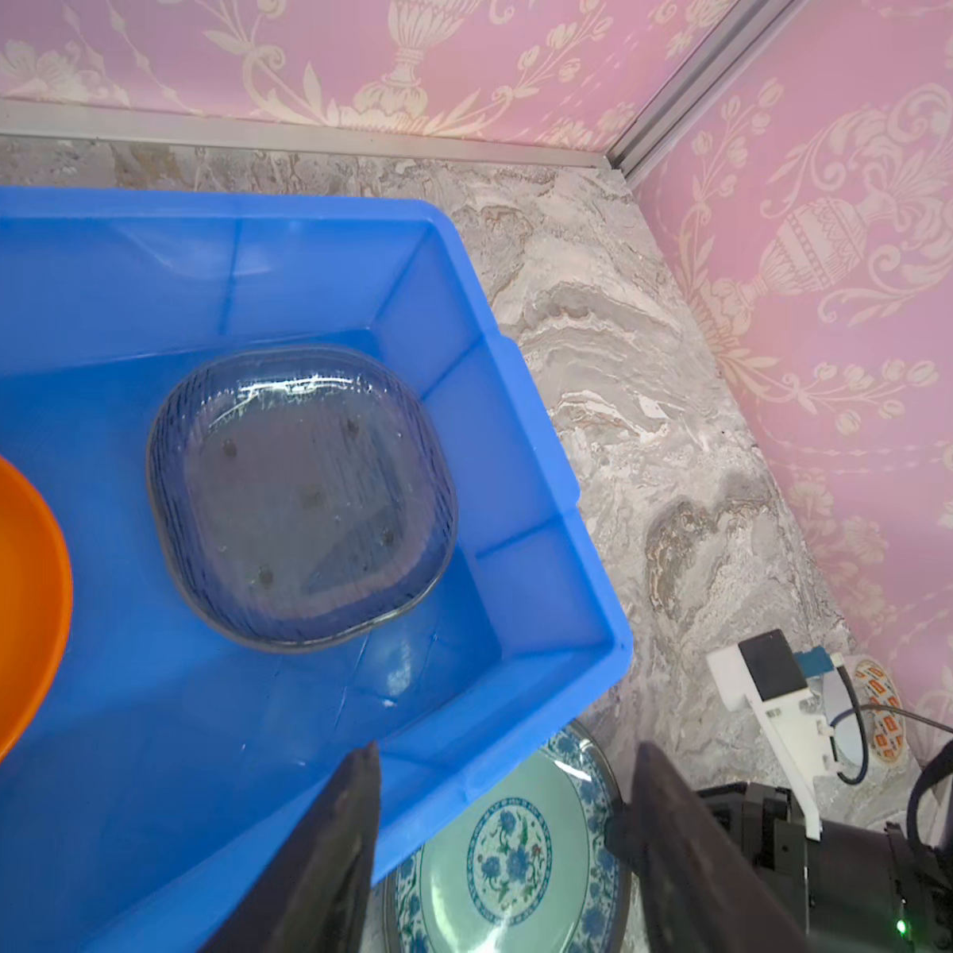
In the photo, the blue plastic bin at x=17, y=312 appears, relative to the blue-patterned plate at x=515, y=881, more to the left.
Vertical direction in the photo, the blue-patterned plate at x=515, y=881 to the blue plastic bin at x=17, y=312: up.
